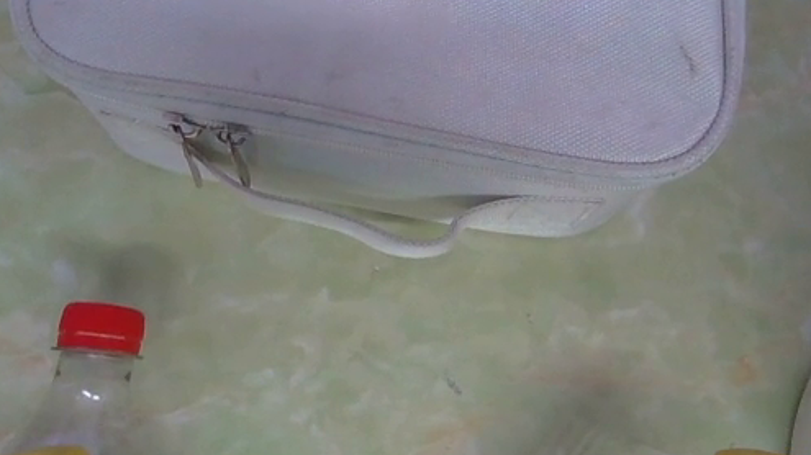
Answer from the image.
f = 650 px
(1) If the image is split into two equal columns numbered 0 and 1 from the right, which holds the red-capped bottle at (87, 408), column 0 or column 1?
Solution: Column 1
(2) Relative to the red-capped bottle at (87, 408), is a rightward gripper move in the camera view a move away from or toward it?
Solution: Away from
